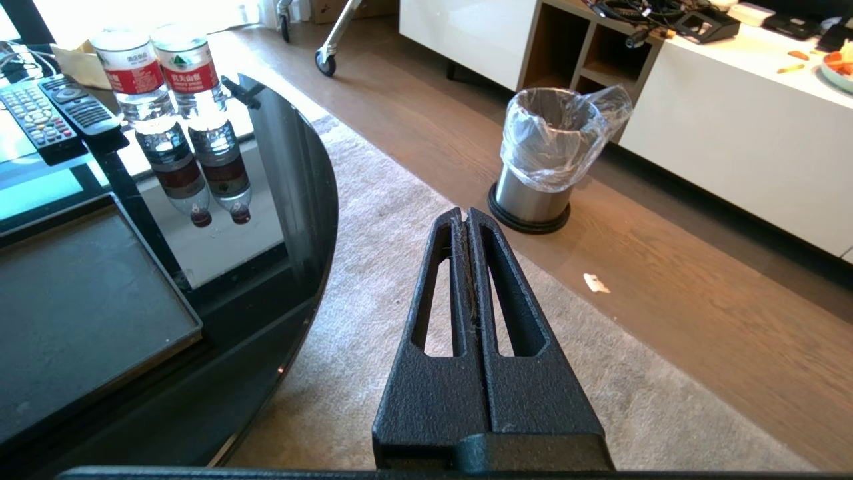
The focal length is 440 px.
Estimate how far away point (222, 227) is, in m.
0.48
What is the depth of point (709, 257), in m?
1.11
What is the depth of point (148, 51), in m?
0.54
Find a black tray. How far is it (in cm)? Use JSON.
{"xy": [98, 319], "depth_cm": 37.8}
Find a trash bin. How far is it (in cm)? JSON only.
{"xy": [540, 175], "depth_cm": 96.9}
